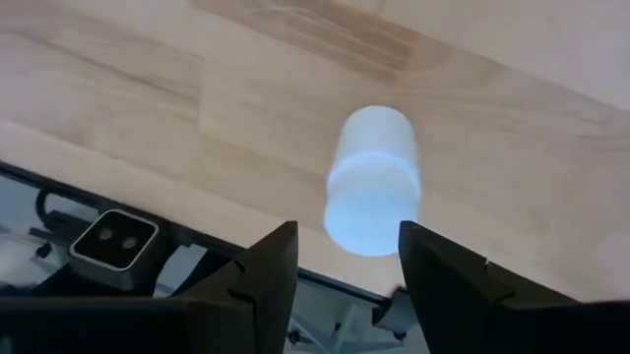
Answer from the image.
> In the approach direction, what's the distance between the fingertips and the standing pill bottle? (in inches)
Approximately 0.6 in.
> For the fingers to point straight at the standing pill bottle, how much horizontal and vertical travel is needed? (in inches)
Correction is 0.4 in right and 0.5 in up.
